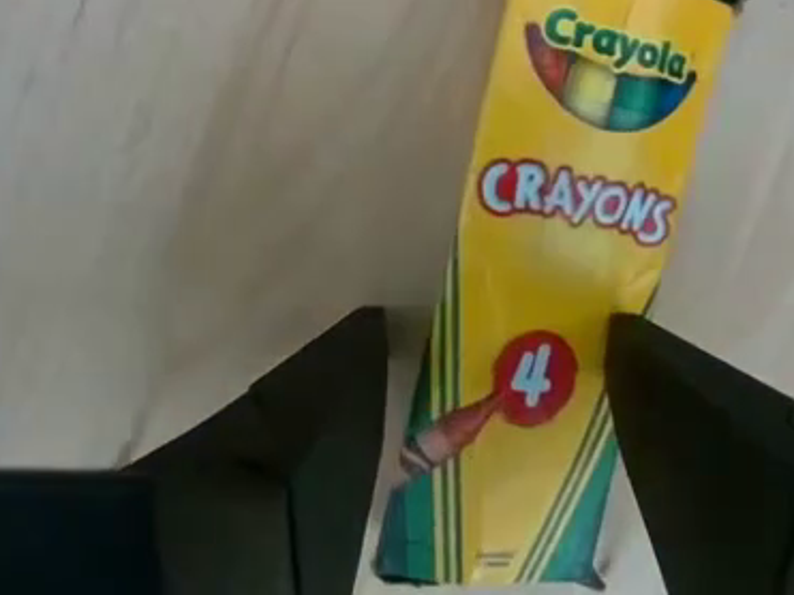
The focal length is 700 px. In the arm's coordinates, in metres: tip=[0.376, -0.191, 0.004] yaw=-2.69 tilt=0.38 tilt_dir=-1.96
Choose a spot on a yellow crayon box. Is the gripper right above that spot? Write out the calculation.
Yellow crayon box: pixel (561, 253)
Spot straight below the gripper: (490, 346)
Gap right in the picture ≈ 0.007 m
Gap up in the picture ≈ 0.015 m
Picture right, in the arm's axes = (cos(yaw), sin(yaw)) = (cos(-2.69), sin(-2.69)) = (-0.900, -0.436)
Picture up, in the arm's axes = (-sin(yaw), cos(yaw)) = (0.436, -0.900)
Move = gap right * picture right + gap up * picture up = 0.007 * (-0.900, -0.436) + 0.015 * (0.436, -0.900) = (0.000, -0.017) m
New position = tip + move = (0.376, -0.191) + (0.000, -0.017) = (0.376, -0.208) m
Length of the move = sqrt(0.000^2 + (-0.017)^2) = 0.017 m
Lined up (within 0.02 m)? 0.017 < 0.02, so yes
